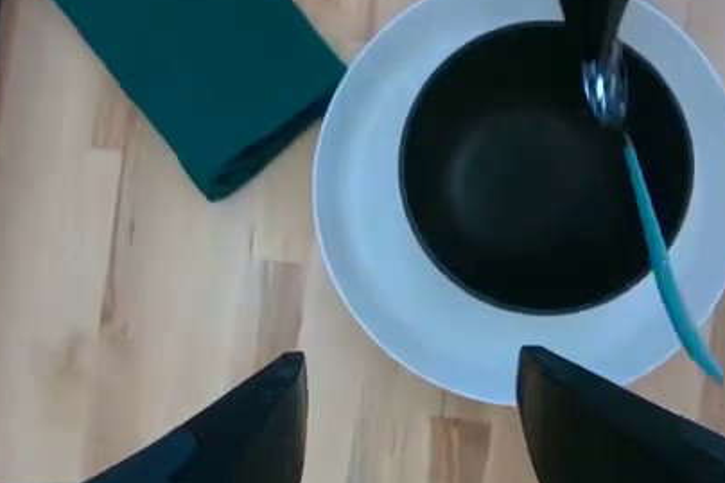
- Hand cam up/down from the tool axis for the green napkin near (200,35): up
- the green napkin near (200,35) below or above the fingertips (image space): above
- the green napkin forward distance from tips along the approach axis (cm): 29.7
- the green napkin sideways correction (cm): 10.9 left
